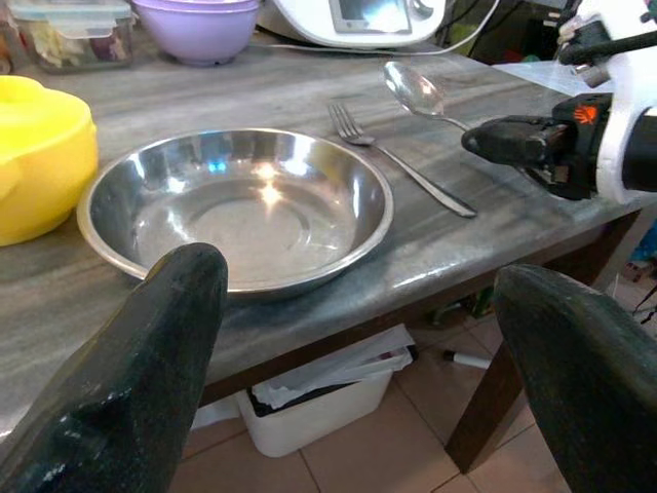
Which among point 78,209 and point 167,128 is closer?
point 78,209

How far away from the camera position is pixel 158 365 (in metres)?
0.064

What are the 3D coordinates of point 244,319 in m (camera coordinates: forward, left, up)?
(0.199, 0.041, -0.036)

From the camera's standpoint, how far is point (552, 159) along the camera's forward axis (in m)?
0.266

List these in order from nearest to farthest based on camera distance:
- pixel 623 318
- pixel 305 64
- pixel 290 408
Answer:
pixel 623 318 < pixel 305 64 < pixel 290 408

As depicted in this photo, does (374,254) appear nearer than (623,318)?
No

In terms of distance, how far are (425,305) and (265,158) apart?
0.142 meters

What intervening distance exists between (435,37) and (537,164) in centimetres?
48.9

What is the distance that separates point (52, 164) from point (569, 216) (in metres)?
0.310

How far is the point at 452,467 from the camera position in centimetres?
87.2

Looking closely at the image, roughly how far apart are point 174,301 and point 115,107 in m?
0.373

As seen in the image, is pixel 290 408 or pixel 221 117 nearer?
pixel 221 117

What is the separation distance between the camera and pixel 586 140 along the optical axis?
0.817 ft

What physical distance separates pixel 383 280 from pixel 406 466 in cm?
78.8

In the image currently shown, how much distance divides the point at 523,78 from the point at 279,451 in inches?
31.19

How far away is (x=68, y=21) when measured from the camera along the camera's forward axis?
41.9cm

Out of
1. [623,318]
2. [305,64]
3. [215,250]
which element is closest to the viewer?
[623,318]

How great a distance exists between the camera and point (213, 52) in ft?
1.605

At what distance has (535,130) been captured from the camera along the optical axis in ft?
0.858

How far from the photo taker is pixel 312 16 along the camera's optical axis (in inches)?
21.55

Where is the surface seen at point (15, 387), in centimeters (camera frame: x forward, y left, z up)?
(16.3, 12.3, -5.6)

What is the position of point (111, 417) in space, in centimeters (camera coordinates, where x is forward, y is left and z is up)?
(5.5, 2.9, -2.3)

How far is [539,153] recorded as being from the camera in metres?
0.255
